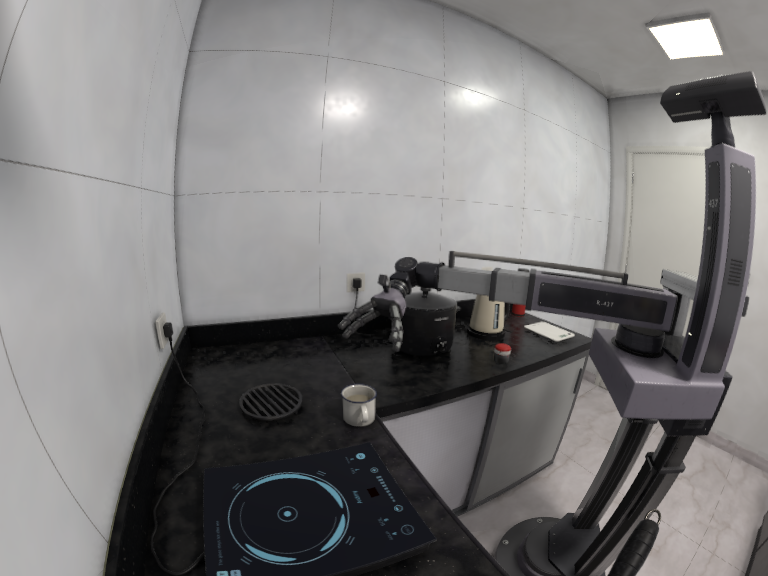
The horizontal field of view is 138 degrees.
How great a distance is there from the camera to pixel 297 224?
120.2 cm

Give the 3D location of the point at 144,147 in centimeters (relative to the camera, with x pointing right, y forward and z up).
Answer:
(-62.1, 60.3, 36.4)

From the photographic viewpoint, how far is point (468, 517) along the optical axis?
3.907ft

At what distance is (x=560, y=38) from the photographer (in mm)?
1273

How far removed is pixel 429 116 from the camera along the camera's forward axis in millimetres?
1319

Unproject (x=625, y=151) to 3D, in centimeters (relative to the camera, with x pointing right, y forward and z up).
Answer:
(194.2, 187.3, 109.8)

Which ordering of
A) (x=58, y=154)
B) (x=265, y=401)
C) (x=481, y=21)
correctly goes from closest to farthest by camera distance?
1. (x=58, y=154)
2. (x=265, y=401)
3. (x=481, y=21)

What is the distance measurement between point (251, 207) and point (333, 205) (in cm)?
32.9

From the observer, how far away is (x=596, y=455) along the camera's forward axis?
1478mm

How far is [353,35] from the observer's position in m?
1.08

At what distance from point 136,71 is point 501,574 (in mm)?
1206

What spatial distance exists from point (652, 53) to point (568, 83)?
2.287 ft

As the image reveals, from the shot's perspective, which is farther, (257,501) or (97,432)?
(257,501)

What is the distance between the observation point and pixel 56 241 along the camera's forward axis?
0.27 m

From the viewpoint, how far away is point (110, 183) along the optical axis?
43.5cm

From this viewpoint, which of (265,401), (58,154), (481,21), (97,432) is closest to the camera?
(58,154)

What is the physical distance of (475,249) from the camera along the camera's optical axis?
5.216 feet

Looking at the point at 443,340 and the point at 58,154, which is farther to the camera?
the point at 443,340

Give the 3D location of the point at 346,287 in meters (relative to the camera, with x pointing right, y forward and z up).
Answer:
(-0.160, 1.347, 0.002)

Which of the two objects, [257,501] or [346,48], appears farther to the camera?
[346,48]

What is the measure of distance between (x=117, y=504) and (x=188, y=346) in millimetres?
833

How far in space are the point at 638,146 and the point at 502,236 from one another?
1567 mm

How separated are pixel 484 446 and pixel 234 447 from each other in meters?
0.95
